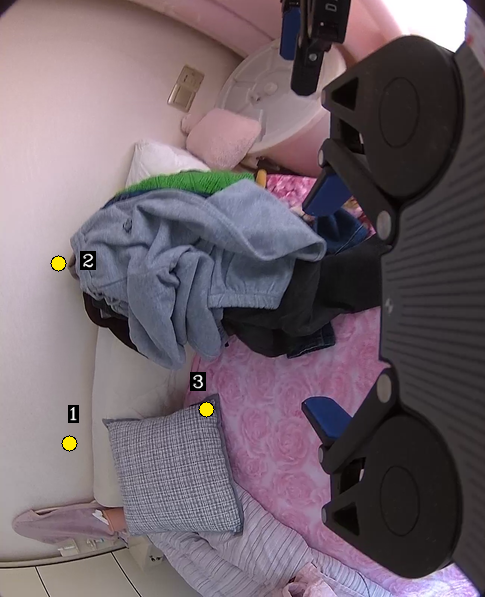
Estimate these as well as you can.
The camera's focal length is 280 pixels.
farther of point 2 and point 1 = Point 1.
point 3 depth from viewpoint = 75.7 centimetres.
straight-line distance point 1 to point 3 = 68.7 centimetres.
